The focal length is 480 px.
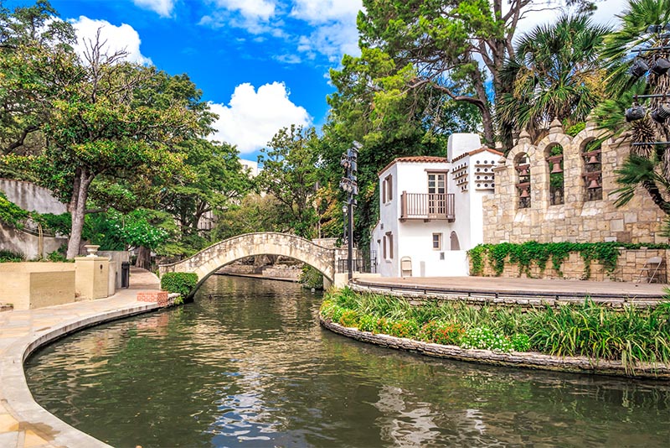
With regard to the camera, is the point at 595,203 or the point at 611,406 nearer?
the point at 611,406

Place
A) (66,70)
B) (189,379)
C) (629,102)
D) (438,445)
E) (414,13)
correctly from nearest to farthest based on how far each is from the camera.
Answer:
(438,445)
(189,379)
(629,102)
(66,70)
(414,13)

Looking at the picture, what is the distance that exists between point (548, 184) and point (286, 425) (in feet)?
50.2

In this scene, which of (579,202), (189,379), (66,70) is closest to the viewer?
(189,379)

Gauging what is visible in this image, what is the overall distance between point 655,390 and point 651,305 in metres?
2.13

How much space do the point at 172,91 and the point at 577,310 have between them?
32.9 meters

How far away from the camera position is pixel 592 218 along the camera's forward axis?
16.7m

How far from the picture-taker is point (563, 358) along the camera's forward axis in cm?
1055

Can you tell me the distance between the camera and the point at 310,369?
1124cm

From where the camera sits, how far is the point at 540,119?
23219mm

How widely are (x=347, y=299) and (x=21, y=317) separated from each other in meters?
10.6

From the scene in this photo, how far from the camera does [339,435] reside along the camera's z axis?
7.29 meters

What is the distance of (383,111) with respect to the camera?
25297 mm

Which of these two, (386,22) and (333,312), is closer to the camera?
(333,312)

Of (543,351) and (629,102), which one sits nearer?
(543,351)

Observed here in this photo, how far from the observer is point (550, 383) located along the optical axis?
9.80 metres

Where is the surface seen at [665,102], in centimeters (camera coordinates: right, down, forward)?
(901, -330, 1299)

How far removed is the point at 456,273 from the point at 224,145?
77.1ft

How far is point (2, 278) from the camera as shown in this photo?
55.5 feet

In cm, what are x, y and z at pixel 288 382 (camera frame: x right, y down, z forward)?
(-100, 338, 1020)

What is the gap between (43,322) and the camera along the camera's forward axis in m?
14.4

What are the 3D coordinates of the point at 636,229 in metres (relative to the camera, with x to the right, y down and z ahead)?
(9.68, 0.18, 15.31)

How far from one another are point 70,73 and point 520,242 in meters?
20.7
